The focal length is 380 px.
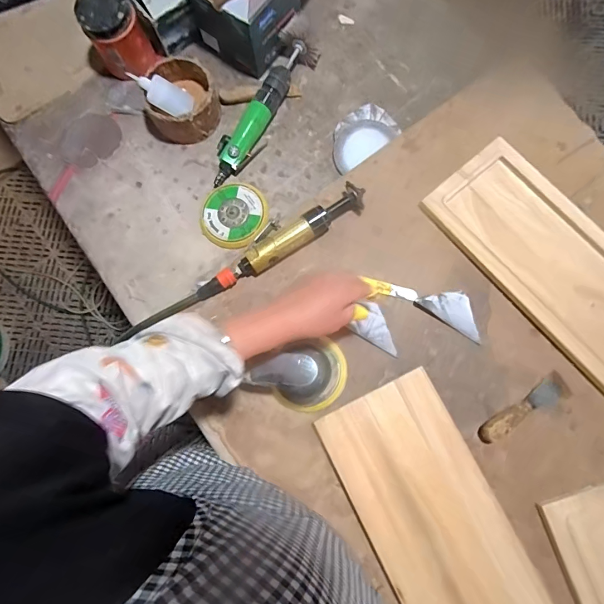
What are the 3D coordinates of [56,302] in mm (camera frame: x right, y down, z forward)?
(-902, 1, 1399)

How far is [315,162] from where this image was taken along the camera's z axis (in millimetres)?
658

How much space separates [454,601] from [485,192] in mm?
588

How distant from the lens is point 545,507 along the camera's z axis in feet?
1.706

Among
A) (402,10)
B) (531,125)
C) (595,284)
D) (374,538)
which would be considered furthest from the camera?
(402,10)

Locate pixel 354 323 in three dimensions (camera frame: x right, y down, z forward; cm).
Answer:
(7.8, 3.2, 56.8)

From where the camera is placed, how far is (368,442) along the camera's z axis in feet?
1.759

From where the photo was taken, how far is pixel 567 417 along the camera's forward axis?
1.833 ft

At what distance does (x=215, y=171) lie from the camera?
2.142 feet

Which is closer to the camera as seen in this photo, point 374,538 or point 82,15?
point 374,538

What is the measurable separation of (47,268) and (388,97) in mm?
1339

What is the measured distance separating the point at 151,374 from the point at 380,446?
333 mm

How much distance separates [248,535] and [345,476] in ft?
1.060

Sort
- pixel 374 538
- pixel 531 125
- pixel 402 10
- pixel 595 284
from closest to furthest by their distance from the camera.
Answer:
pixel 374 538 < pixel 595 284 < pixel 531 125 < pixel 402 10

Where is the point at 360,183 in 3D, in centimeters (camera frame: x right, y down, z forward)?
(9.8, -19.9, 63.7)

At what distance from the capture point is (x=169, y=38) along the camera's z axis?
668mm

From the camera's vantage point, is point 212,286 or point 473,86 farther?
point 473,86

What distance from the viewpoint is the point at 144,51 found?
2.139 ft

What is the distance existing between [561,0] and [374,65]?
1.682 meters

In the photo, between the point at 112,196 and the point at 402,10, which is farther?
the point at 402,10

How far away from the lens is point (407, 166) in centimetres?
64.3

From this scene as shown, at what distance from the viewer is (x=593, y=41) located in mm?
1644

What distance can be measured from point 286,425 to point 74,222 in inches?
18.98
